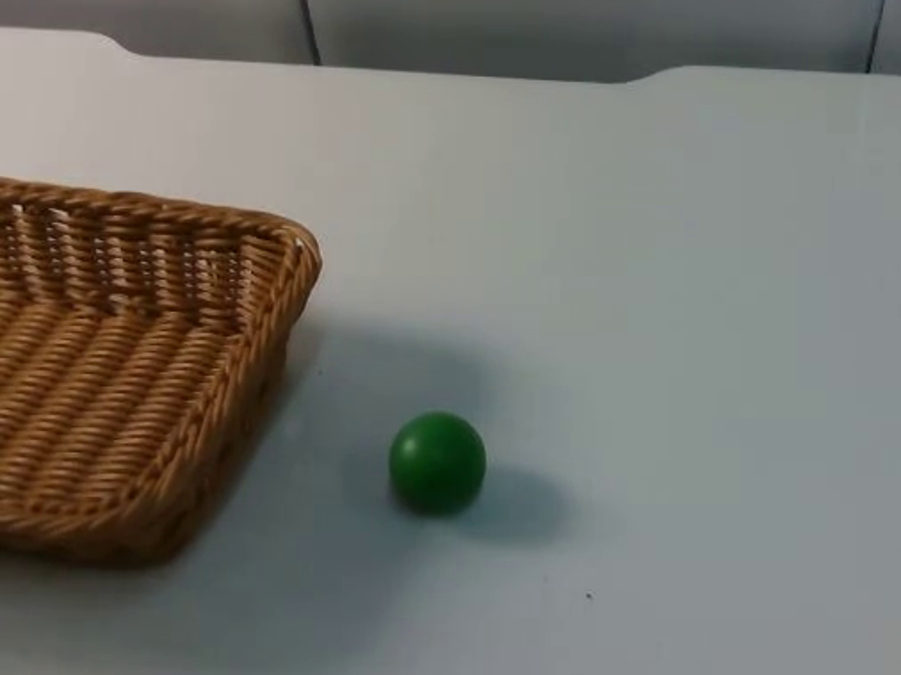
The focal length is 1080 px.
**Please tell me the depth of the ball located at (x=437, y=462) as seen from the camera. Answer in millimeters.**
Approx. 471 mm.

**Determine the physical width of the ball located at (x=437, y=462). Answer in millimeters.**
Approx. 43 mm.

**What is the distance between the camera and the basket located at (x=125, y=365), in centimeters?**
Approx. 54.7 cm.

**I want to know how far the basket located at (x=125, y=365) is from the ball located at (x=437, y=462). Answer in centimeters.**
Approx. 18.8 cm.

